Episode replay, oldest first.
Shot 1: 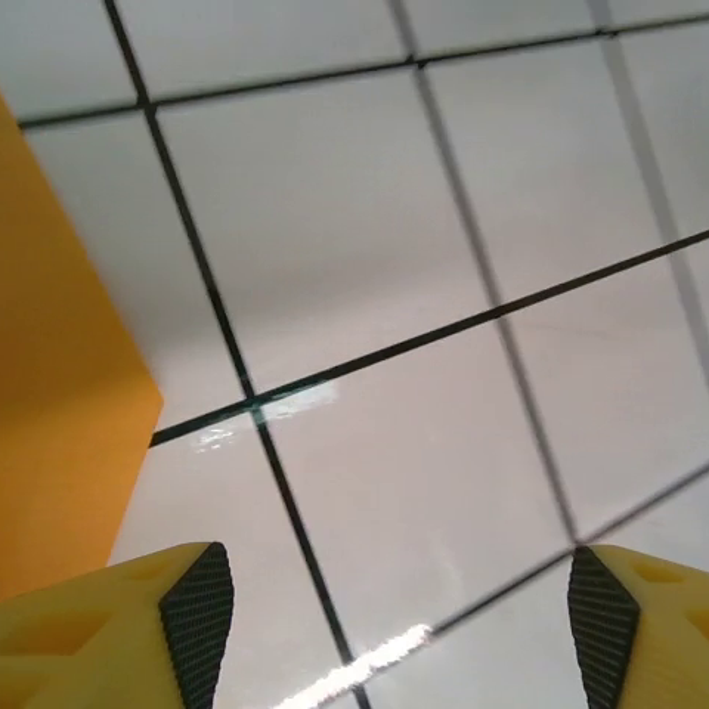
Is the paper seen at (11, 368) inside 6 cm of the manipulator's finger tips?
nope
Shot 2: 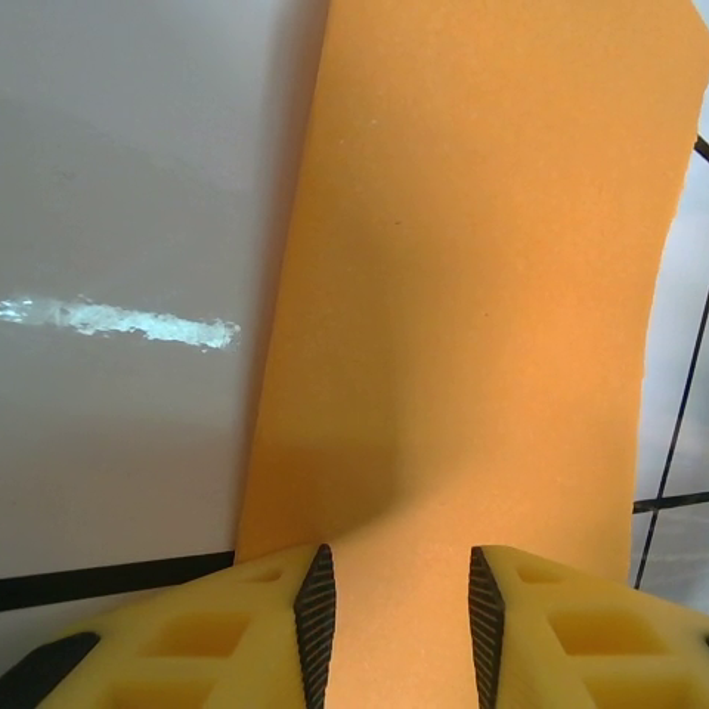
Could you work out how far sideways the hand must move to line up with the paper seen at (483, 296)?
right by 1.5 cm
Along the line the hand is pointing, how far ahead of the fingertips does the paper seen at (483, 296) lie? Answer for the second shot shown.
about 3.2 cm
